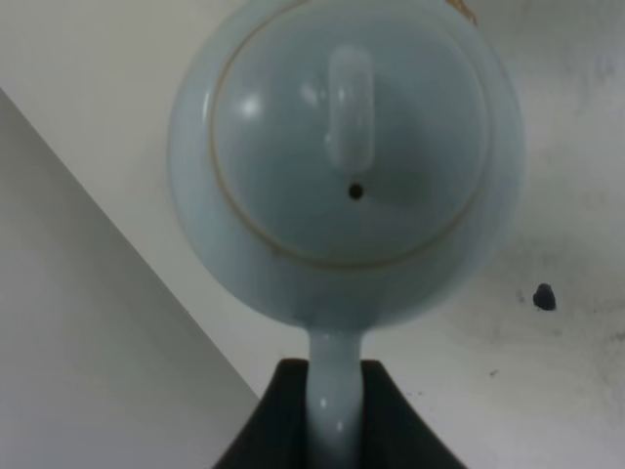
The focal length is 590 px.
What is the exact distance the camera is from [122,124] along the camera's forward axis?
291mm

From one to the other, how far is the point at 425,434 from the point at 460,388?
185 mm

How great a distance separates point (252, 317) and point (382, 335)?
7.8 centimetres

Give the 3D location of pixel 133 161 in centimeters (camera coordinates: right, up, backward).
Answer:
(-9.4, 3.9, -30.1)

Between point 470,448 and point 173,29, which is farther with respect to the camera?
point 470,448

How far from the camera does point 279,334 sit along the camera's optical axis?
31.3cm

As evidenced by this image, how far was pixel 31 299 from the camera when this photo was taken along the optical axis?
35.0cm

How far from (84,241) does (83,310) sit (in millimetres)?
42

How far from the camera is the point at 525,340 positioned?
23.4 centimetres

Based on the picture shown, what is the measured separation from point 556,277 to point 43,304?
0.28 metres

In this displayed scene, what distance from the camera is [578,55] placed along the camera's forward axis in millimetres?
172

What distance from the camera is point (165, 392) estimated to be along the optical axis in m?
0.37

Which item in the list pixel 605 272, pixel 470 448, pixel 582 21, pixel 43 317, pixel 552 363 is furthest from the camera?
pixel 43 317

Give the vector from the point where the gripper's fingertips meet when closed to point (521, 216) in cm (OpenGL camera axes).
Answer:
(6.8, 3.8, -8.4)

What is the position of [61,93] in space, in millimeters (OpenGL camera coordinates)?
(-130, 74, -303)

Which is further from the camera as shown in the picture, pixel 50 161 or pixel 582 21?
pixel 50 161

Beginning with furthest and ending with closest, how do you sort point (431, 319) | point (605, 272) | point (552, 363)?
point (431, 319) > point (552, 363) > point (605, 272)

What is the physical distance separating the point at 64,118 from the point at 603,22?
257 mm

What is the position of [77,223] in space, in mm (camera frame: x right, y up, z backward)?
(-148, 10, -367)

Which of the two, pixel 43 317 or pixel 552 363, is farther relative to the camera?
pixel 43 317

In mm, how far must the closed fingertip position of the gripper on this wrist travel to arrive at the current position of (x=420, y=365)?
157

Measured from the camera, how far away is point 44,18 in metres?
0.28

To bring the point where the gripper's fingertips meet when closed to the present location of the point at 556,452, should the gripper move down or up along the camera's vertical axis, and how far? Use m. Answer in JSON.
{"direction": "down", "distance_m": 0.062}

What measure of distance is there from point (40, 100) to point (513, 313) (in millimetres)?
258

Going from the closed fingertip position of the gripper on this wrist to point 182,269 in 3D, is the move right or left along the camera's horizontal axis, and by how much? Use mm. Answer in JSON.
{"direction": "left", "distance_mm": 79}

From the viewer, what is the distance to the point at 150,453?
0.36 m

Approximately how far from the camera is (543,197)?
0.20 metres
